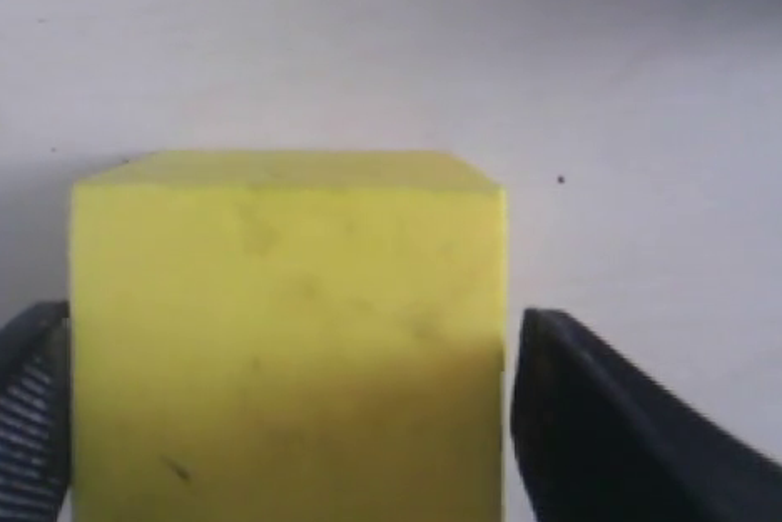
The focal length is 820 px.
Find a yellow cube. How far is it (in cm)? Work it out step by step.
Position in the image: (289, 313)
Endpoints: (74, 368), (502, 368)
Size in pixels = 502 - 74 = 428 px
Actual size ≈ 5.8 cm
Distance from the camera = focal length · actual size / size in pixels = 820 · 5.8 / 428 = 11.1 cm
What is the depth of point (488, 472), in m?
0.110
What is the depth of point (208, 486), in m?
0.112
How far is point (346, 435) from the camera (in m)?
0.111
